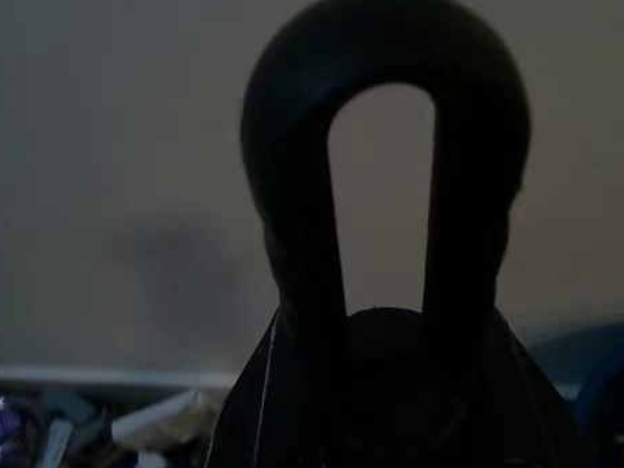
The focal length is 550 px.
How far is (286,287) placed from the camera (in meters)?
0.066

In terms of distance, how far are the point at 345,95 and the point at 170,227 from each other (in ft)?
1.197

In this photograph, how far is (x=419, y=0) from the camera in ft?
0.164

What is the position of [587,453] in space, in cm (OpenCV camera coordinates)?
(3.2, 2.6, 6.5)

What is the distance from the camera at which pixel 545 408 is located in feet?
0.231

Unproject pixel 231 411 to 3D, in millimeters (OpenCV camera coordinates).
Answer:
(-10, 23, 73)

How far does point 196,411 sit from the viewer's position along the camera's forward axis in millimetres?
635

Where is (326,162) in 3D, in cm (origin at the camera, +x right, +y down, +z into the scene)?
(0.2, -0.8, 6.0)

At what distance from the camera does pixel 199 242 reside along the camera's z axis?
0.413m

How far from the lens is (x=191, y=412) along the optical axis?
631 mm

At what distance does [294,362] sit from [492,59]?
0.047 metres

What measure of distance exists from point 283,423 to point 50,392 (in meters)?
0.710

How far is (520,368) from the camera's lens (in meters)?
0.076

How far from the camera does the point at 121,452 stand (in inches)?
25.74

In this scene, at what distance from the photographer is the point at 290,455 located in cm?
6.6
